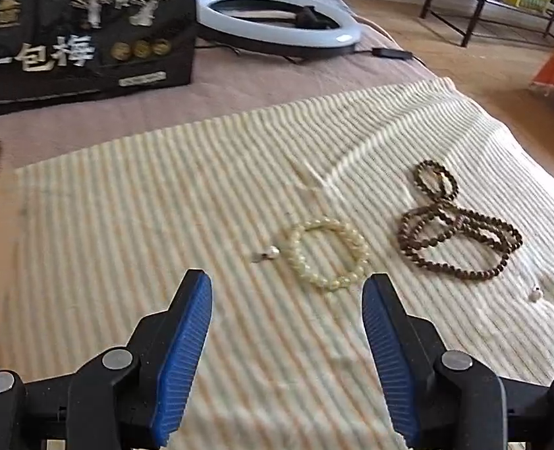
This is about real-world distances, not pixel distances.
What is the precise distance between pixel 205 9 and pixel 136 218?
33.6 centimetres

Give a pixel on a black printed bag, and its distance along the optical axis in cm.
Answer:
(79, 27), 31.2 cm

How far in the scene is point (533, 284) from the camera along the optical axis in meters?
0.300

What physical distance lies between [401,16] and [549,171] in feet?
3.699

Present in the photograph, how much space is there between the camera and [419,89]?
478mm

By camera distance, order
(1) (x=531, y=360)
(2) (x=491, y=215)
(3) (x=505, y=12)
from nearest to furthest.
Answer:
(1) (x=531, y=360) < (2) (x=491, y=215) < (3) (x=505, y=12)

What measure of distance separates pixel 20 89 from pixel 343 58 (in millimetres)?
400

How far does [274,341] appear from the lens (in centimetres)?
23.6

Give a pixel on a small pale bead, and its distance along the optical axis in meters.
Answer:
[537, 291], 0.290 meters

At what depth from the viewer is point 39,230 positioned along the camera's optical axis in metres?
0.250

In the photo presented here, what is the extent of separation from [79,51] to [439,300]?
0.374 m

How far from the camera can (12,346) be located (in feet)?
0.637

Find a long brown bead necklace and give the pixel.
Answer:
(456,230)

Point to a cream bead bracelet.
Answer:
(327,255)

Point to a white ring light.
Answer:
(277,17)

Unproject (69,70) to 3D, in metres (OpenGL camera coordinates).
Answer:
(-0.198, 0.141, -0.328)

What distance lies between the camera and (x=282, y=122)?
37.8 cm

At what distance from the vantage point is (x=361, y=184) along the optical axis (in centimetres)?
33.8

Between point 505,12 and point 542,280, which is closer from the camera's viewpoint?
point 542,280

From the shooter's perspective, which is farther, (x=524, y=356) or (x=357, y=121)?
(x=357, y=121)

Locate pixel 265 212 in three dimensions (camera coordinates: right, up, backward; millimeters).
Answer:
(-9, 9, -300)

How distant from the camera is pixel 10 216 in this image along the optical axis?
0.223 metres
